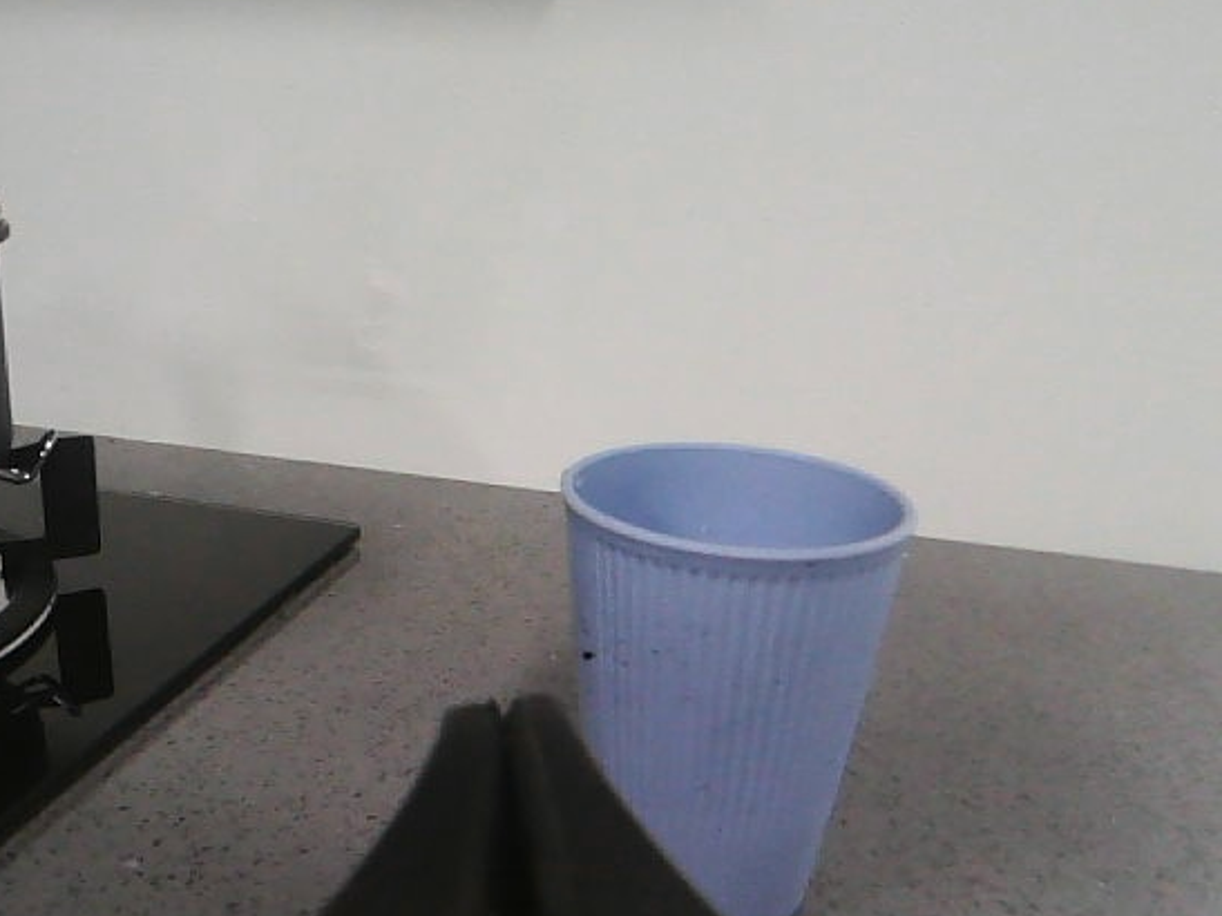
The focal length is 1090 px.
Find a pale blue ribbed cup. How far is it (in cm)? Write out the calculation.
Position in the image: (733, 564)
Edges: (579, 640), (859, 716)
Size in the image = √((859 - 579)² + (716 - 640)²) = 290 px
Actual size ≈ 6.7 cm
Distance from the camera = focal length · actual size / size in the image = 1090 · 6.7 / 290 = 25.2 cm
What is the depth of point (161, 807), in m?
0.318
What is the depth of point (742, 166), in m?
0.534
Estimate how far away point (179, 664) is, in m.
0.384
